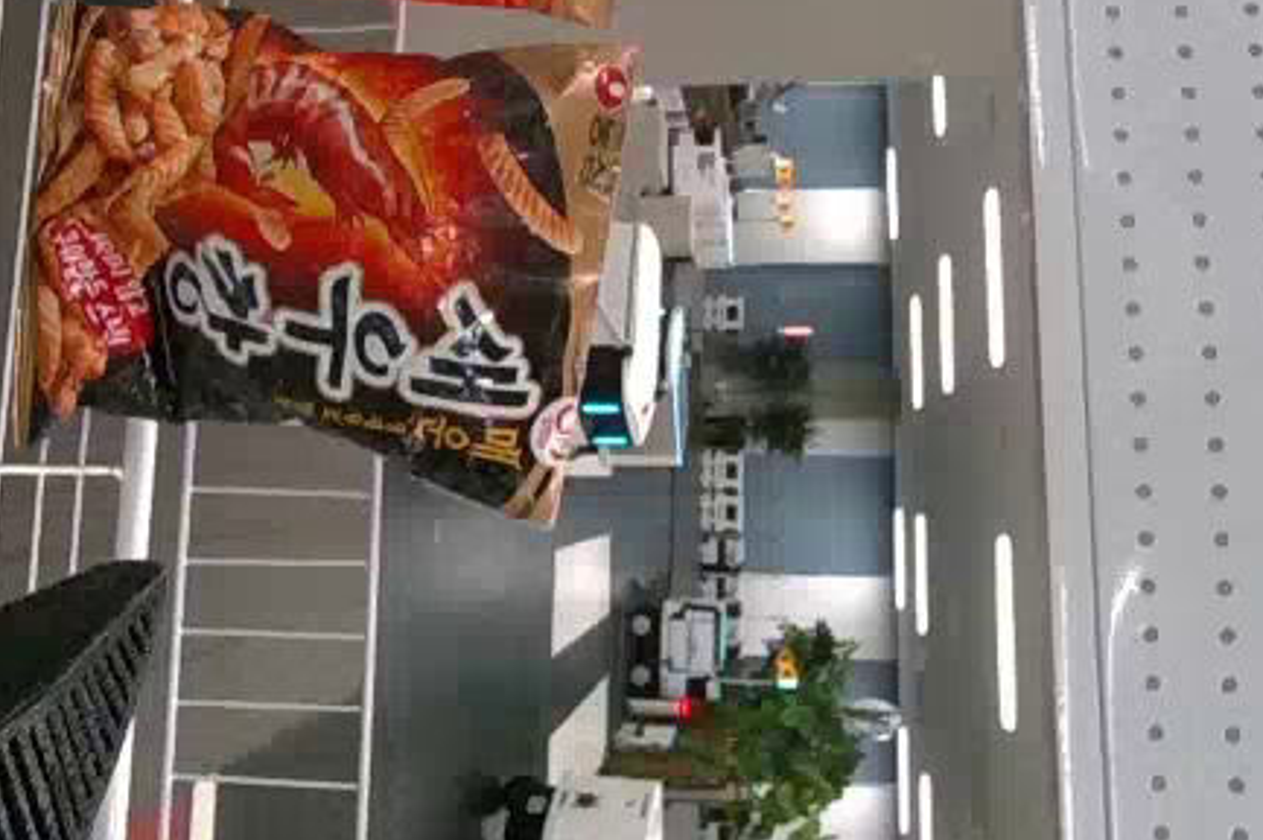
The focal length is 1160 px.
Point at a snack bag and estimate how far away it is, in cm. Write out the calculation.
Pixel: (348, 243)
Endpoints: (33, 207), (596, 287)
Span in pixels = √((596 - 33)² + (287 - 207)²) = 569 px
Actual span ≈ 19.2 cm
Distance = focal length · actual span / span in pixels = 1160 · 19.2 / 569 = 39.1 cm
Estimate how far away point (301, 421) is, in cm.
39.2
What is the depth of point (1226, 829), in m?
0.37
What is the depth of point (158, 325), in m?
0.39
